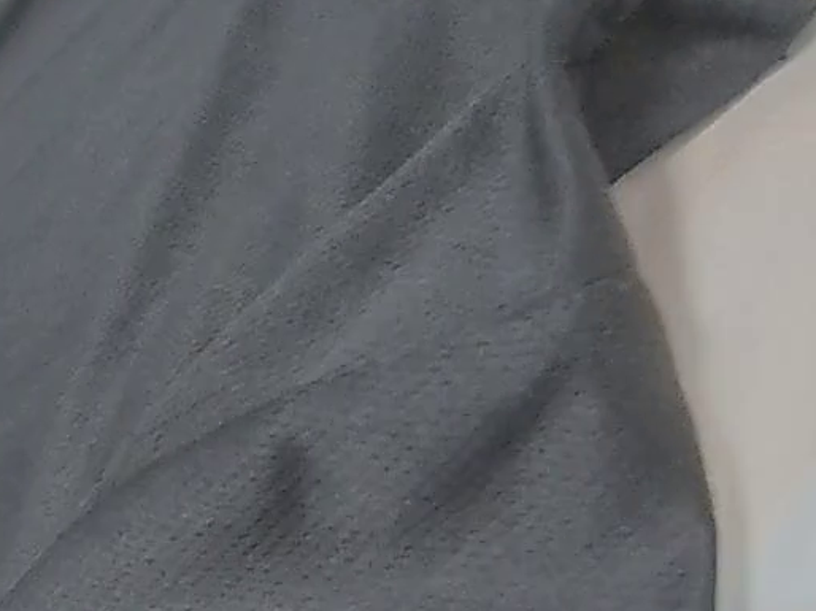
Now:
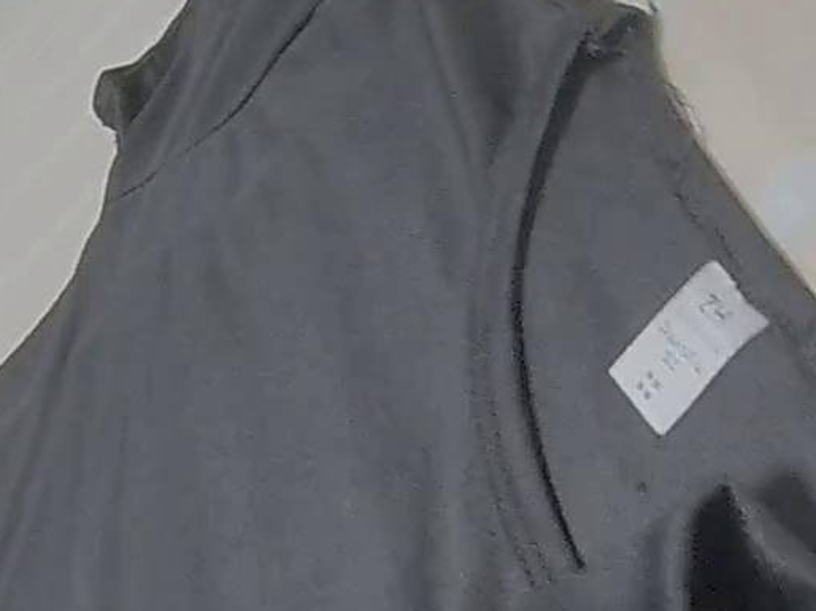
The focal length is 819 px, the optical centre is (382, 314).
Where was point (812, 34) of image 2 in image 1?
out of view
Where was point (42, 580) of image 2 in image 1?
out of view
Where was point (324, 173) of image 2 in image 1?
out of view
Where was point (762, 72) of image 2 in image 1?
out of view
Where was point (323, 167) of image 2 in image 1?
out of view
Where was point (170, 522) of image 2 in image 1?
out of view
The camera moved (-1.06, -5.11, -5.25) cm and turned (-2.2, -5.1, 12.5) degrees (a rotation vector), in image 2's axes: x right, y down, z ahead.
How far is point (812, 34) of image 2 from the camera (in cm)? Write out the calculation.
Match in image 1: out of view, so can't triangulate
Estimated depth ≈ 16.4 cm
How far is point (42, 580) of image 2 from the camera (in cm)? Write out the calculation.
Match in image 1: out of view, so can't triangulate
Estimated depth ≈ 31.1 cm
